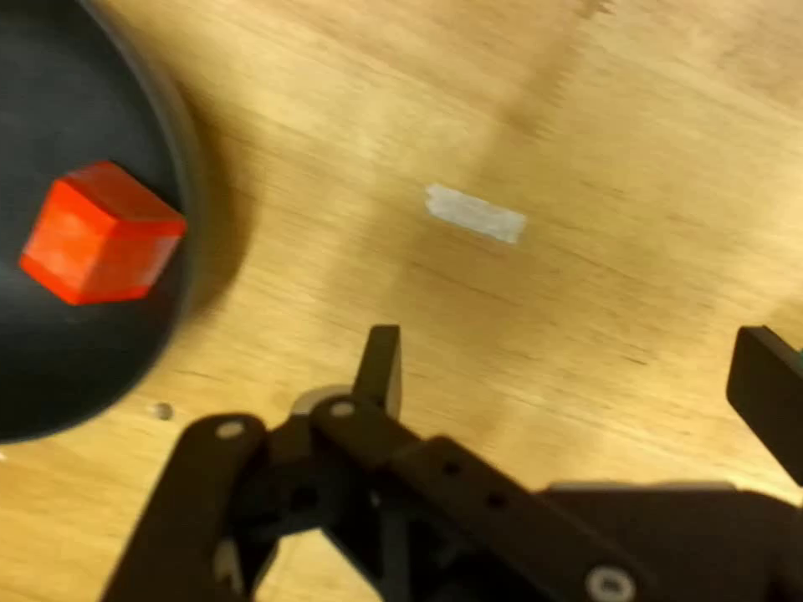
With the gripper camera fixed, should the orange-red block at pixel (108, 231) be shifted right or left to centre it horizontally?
Right.

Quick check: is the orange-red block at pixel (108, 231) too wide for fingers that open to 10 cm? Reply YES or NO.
NO.

